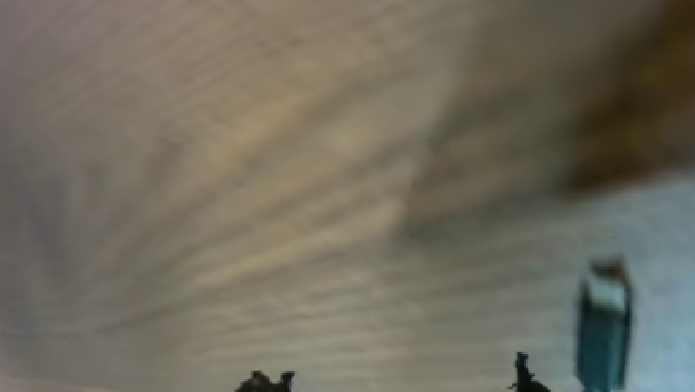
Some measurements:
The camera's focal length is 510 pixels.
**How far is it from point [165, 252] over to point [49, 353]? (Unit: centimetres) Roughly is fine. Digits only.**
18

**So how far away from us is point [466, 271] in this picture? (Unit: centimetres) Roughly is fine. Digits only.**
13

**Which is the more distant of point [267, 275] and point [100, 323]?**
point [100, 323]

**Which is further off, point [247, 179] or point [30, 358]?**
point [30, 358]

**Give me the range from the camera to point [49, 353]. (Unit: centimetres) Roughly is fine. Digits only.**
34

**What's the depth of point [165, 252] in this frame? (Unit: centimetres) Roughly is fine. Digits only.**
21

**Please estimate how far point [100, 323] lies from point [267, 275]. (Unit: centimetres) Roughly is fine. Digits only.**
14

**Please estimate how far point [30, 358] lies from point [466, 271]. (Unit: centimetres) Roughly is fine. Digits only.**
34

